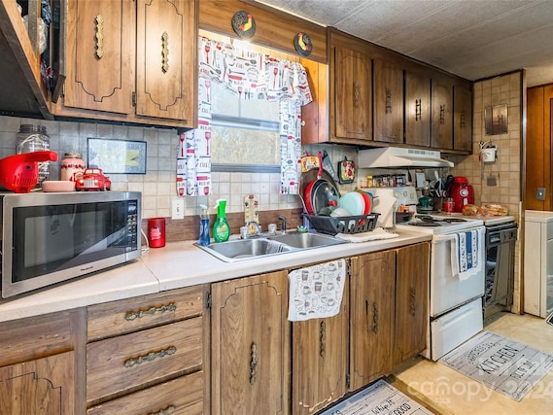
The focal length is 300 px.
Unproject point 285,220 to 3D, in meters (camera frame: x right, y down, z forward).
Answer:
(0.06, 0.09, 2.15)

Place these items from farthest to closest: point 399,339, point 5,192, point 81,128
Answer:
point 399,339 > point 81,128 > point 5,192

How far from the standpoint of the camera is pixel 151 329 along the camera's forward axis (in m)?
1.08

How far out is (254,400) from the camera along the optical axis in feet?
4.43

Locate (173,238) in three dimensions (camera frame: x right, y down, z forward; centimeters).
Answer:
(-62, 19, 177)

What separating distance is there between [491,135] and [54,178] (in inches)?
147

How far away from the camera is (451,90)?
3000mm

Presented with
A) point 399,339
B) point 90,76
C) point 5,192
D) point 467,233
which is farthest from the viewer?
point 467,233

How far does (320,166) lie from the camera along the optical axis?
2298 millimetres

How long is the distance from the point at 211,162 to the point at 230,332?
3.50 feet

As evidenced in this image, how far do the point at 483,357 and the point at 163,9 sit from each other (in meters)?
3.02

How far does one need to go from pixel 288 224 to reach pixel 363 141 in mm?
851

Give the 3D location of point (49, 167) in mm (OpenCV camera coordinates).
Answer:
(-1079, -189, 1385)

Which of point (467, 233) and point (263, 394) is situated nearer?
point (263, 394)

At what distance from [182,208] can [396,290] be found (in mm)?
1430

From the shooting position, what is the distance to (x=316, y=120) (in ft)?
7.01

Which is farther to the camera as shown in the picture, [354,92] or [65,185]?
[354,92]

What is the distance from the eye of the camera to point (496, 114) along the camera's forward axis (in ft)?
10.1

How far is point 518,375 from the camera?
6.67 ft

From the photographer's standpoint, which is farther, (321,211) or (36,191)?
(321,211)

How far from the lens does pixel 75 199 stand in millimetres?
1039

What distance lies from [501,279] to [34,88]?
11.9ft

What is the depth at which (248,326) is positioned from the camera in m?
1.32
